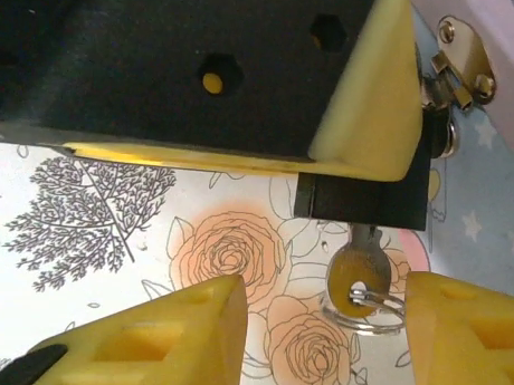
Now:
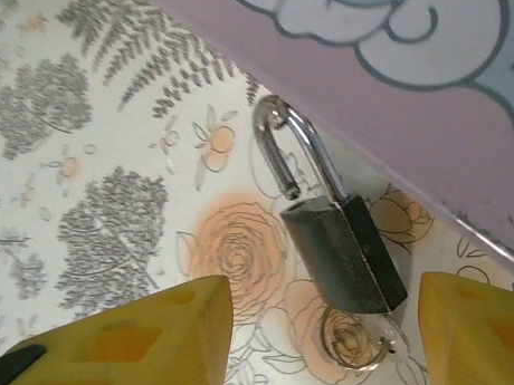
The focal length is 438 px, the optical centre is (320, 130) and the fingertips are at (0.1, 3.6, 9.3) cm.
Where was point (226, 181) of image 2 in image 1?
[241, 190]
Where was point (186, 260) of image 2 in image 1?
[176, 245]
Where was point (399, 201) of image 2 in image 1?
[394, 258]
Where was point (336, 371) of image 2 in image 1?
out of view
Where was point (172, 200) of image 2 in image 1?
[178, 186]
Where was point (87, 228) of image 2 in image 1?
[71, 180]
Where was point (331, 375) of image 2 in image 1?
out of view
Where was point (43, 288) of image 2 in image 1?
out of view
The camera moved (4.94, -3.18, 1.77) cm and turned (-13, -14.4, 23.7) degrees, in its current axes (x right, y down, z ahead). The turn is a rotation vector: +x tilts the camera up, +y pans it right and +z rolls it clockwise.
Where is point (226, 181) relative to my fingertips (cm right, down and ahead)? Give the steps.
Match in image 1: (241, 190)
Lens distortion: small
With the camera's turn undone = (241, 190) rotated by (13, 14.4, -23.7) degrees = (359, 96)
Shift in x = 359 - 226 = 133 px
Pixels from centre = 359 - 320 = 39 px
Depth = (focal length * move right - pixels from centre * move ahead) / shift = (438 * 4.94 - 39 * 1.77) / 133 = (2163.72 - 69.03) / 133 = 2094.69 / 133 = 15.7 cm
Right of the camera = (x - centre x) * depth / focal length = (226 - 320) * 15.7 / 438 = -3.4 cm
Down from the camera = (y - centre y) * depth / focal length = (181 - 130) * 15.7 / 438 = 1.8 cm
Offset = (right, down, depth) - fingertips = (-3.4, 1.8, 15.7) - (0.1, 3.6, 9.3) = (-3.5, -1.8, 6.4) cm
Between the fingers? no
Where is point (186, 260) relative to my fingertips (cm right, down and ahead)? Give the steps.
Match in image 1: (176, 245)
Lens distortion: small
With the camera's turn undone = (176, 245) rotated by (13, 14.4, -23.7) degrees = (325, 165)
Shift in x = 325 - 186 = 139 px
Pixels from centre = 325 - 320 = 5 px
Depth = (focal length * move right - pixels from centre * move ahead) / shift = (438 * 4.94 - 5 * 1.77) / 139 = (2163.72 - 8.85) / 139 = 2154.87 / 139 = 15.5 cm
Right of the camera = (x - centre x) * depth / focal length = (186 - 320) * 15.5 / 438 = -4.7 cm
Down from the camera = (y - centre y) * depth / focal length = (260 - 130) * 15.5 / 438 = 4.6 cm
Offset = (right, down, depth) - fingertips = (-4.7, 4.6, 15.5) - (0.1, 3.6, 9.3) = (-4.8, 1.0, 6.2) cm
Between the fingers? no
